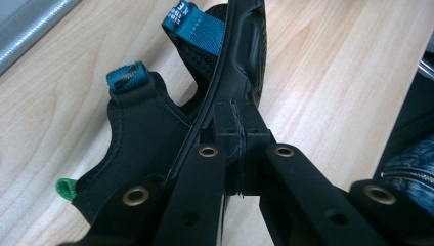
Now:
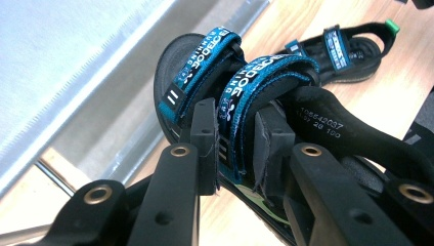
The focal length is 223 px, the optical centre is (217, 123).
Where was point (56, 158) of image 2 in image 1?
out of view
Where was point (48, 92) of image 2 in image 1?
out of view
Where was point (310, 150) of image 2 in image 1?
on the gripper
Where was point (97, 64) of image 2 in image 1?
out of view
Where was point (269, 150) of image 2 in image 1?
moved
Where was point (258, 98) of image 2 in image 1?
moved
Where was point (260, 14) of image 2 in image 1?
out of view
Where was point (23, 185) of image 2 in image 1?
out of view
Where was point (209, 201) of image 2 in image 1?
hidden
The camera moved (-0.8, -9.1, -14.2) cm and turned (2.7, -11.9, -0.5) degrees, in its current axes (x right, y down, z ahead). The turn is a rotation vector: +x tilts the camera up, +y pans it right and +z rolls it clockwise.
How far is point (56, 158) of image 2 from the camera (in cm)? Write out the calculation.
Same point in image 1: out of view, so can't triangulate
Depth by eye ≈ 34.0 cm
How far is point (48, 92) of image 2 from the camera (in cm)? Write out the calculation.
Same point in image 1: out of view, so can't triangulate
Depth by eye ≈ 16.6 cm
